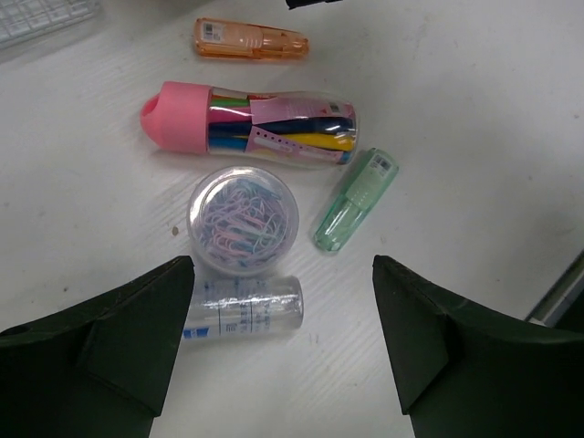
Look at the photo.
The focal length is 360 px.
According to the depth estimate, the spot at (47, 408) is 6.5 centimetres from the camera.
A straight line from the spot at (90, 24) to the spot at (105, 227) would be 14.7 centimetres long.
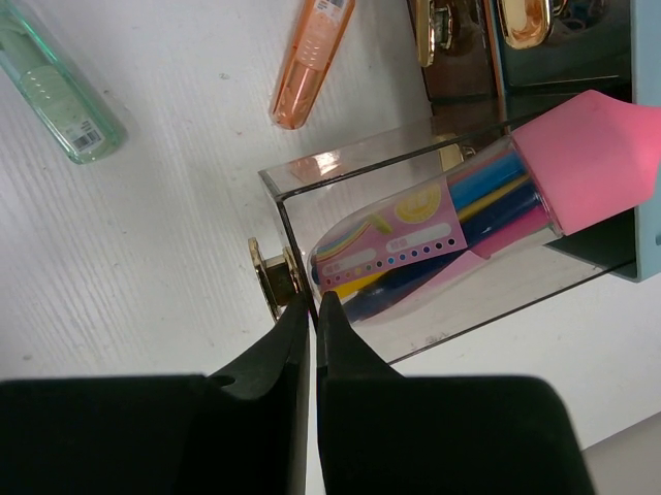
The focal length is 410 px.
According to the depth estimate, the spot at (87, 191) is 23.2 centimetres from the camera.
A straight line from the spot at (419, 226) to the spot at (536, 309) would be 26.8 centimetres long.
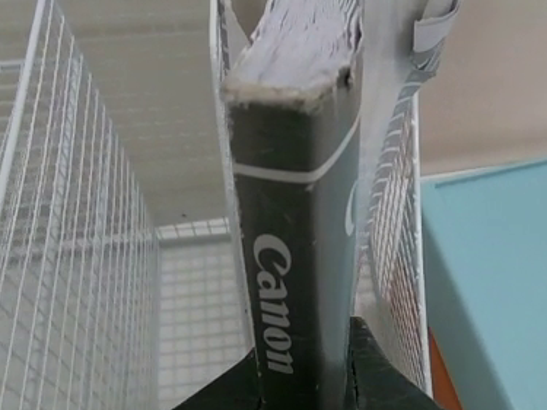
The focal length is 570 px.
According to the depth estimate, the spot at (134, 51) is 39.0 centimetres from the camera.
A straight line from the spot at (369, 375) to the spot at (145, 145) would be 38.0 centimetres long.
